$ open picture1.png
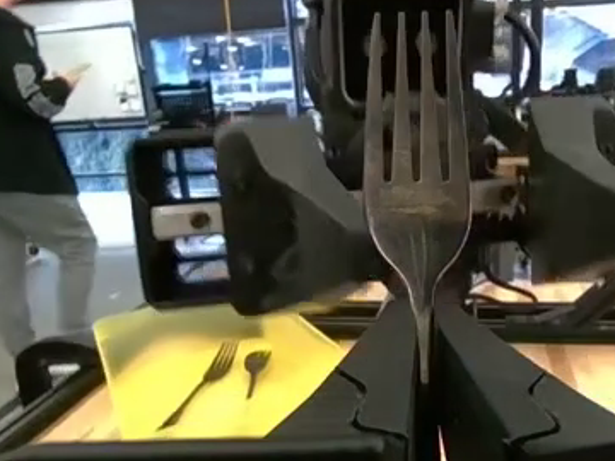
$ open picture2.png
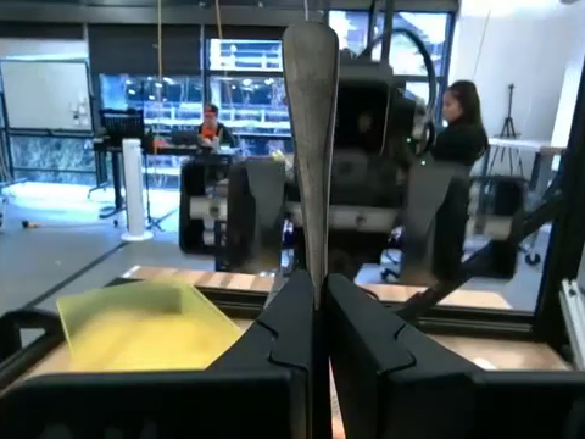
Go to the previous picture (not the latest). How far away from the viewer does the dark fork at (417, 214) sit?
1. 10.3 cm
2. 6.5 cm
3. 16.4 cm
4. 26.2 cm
1
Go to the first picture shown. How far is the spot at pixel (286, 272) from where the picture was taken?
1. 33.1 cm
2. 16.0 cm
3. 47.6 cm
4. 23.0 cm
2
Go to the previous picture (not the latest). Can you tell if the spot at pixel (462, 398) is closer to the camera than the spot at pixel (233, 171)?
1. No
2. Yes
2
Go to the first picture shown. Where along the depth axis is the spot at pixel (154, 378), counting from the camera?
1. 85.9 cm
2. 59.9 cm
2
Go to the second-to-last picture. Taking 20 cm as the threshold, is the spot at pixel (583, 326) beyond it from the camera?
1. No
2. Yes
2
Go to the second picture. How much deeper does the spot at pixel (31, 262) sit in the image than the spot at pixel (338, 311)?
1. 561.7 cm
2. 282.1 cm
2
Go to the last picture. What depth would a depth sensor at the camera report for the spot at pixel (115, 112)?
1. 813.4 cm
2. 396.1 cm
2
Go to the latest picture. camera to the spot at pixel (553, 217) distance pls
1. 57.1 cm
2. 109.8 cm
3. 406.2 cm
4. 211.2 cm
1
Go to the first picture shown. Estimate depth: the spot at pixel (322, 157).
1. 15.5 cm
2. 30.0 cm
1
